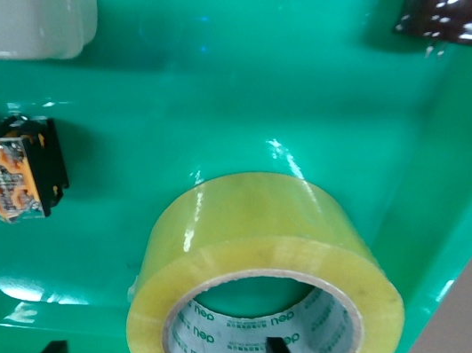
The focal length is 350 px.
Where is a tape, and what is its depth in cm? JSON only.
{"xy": [245, 225], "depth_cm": 12.1}
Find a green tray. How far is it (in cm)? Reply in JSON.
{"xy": [174, 101], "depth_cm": 13.5}
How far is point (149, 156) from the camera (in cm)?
14.8
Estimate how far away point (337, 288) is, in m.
0.12
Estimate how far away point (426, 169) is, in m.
0.14
